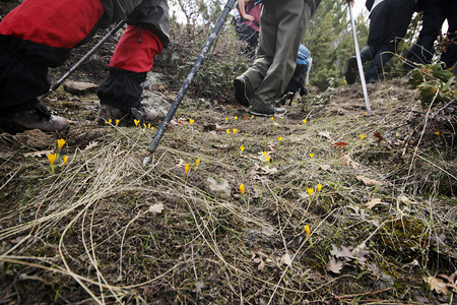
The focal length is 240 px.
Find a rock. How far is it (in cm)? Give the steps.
Location: (79, 87)
Endpoints: (63, 86), (96, 88)
Apparent size = √((96 - 63)² + (88 - 86)²) = 33 px
True size ≈ 18.3 cm
Distance = focal length · true size / apparent size = 240 · 18.3 / 33 = 133.1 cm
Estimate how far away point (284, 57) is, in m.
1.419
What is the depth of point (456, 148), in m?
0.802
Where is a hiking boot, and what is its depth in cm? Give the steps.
Location: (126, 115)
Endpoints: (99, 114), (157, 116)
Apparent size = √((157 - 99)² + (116 - 114)²) = 58 px
True size ≈ 23.6 cm
Distance = focal length · true size / apparent size = 240 · 23.6 / 58 = 97.7 cm
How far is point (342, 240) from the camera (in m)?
0.582
